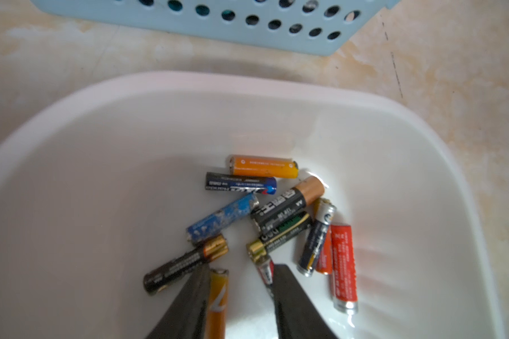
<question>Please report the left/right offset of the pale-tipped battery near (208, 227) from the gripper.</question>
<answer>left: 1.8cm</answer>
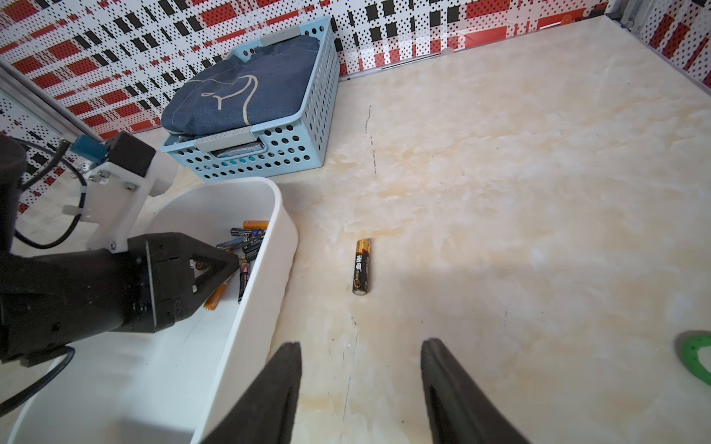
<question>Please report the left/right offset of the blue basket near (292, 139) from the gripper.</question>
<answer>left: 8.5cm</answer>
